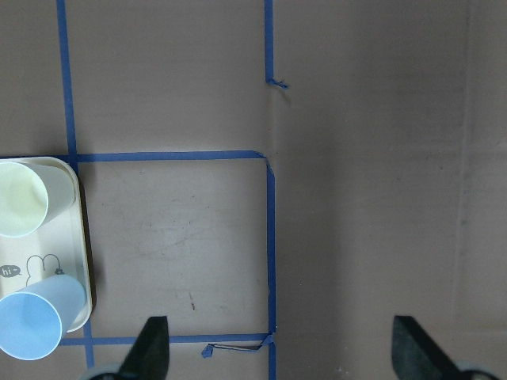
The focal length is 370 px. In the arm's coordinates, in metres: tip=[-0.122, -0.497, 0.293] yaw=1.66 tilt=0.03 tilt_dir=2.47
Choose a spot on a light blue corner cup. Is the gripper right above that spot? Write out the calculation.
Light blue corner cup: pixel (37, 314)
Spot straight below the gripper: (261, 216)
Gap right in the image ≈ -0.277 m
Gap up in the image ≈ -0.114 m
Image right, in the arm's axes = (cos(yaw), sin(yaw)) = (cos(1.66), sin(1.66)) = (-0.089, 0.996)
Image up, in the arm's axes = (-sin(yaw), cos(yaw)) = (-0.996, -0.089)
Move = gap right · image right + gap up · image up = -0.277 · (-0.089, 0.996) + (-0.114) · (-0.996, -0.089) = (0.138, -0.266) m
Target = tip + move = (-0.122, -0.497) + (0.138, -0.266) = (0.016, -0.763) m
Distance to move = √(0.138² + (-0.266)²) = 0.300 m
Lined up (within 0.02 m)? 0.300 ≥ 0.02, so no
